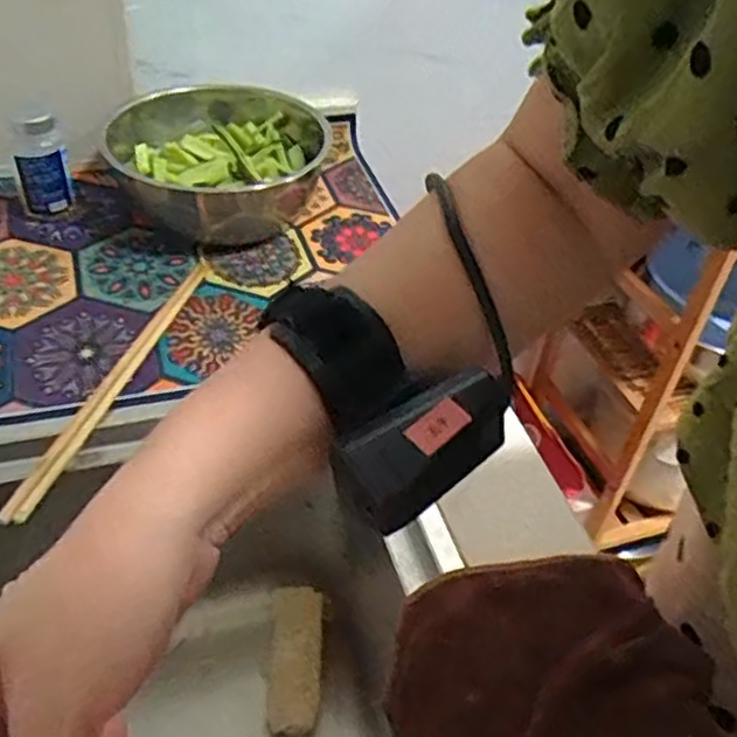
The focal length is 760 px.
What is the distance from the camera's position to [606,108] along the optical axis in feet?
0.832

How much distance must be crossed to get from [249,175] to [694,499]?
19.57 inches

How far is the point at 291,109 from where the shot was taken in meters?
0.774

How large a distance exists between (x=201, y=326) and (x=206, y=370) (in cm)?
5.3

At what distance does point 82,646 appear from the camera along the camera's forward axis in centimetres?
21.3

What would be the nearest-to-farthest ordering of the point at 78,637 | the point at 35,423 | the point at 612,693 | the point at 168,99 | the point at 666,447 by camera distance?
the point at 78,637 < the point at 612,693 < the point at 35,423 < the point at 168,99 < the point at 666,447

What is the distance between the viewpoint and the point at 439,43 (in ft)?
2.679

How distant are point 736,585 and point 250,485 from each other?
299 mm

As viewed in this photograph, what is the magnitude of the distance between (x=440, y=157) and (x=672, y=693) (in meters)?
0.623

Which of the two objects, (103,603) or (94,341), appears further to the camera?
(94,341)

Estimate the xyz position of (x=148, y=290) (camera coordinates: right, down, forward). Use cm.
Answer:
(-19.0, -6.8, 64.9)

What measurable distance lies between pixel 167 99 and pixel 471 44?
1.090 ft

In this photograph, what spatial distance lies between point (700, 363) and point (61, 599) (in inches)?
36.92

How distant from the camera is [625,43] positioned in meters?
0.233

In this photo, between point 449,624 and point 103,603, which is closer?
point 103,603

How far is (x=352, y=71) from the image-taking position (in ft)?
2.679

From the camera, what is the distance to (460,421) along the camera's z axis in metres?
0.271

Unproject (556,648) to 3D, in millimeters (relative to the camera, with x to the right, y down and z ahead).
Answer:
(105, 157, 434)

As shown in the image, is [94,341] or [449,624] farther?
[94,341]

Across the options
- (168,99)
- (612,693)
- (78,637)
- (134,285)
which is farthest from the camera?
(168,99)

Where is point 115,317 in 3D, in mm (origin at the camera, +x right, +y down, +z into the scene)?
(-207, -42, 613)

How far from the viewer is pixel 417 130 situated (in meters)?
0.863

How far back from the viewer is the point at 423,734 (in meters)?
0.443
